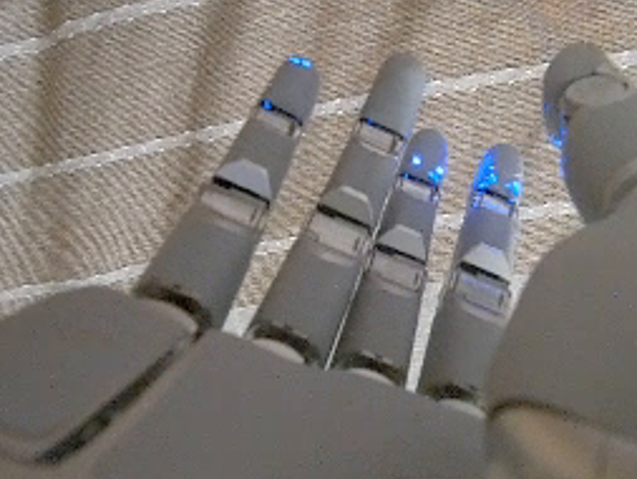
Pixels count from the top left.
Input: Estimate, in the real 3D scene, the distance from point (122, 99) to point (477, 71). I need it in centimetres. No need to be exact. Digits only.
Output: 32
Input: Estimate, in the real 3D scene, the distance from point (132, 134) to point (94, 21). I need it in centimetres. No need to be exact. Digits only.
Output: 9
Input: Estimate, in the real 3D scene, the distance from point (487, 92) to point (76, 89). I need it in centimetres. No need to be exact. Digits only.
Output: 38
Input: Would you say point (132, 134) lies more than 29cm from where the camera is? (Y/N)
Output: Y
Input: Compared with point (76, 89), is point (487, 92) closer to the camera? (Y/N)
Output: Y
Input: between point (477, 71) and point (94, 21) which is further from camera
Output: point (94, 21)
